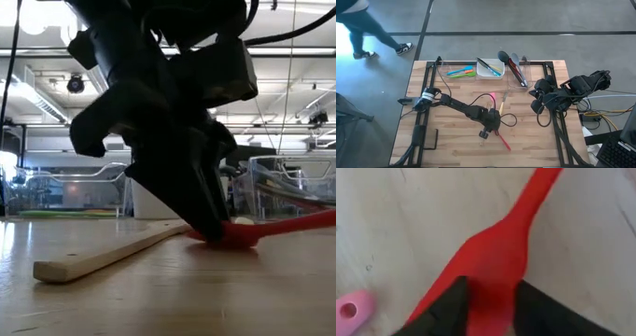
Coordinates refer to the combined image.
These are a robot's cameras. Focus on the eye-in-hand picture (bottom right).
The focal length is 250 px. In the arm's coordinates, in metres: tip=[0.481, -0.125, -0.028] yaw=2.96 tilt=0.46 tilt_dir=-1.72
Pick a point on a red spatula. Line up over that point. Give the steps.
Red spatula: at (500, 260)
Spot straight below the gripper: (490, 287)
Offset right in the picture ≈ 0.005 m
Offset up in the picture ≈ 0.012 m
Picture right, in the arm's axes = (cos(yaw), sin(yaw)) = (cos(2.96), sin(2.96)) = (-0.984, 0.181)
Picture up, in the arm's axes = (-sin(yaw), cos(yaw)) = (-0.181, -0.984)
Move = offset right · picture right + offset up · picture up = 0.005 · (-0.984, 0.181) + 0.012 · (-0.181, -0.984) = (-0.007, -0.011) m
New position = tip + move = (0.481, -0.125) + (-0.007, -0.011) = (0.474, -0.136) m
Distance to move = √((-0.007)² + (-0.011)²) = 0.013 m
Already lined up (within 0.02 m)? 0.013 < 0.02, so yes
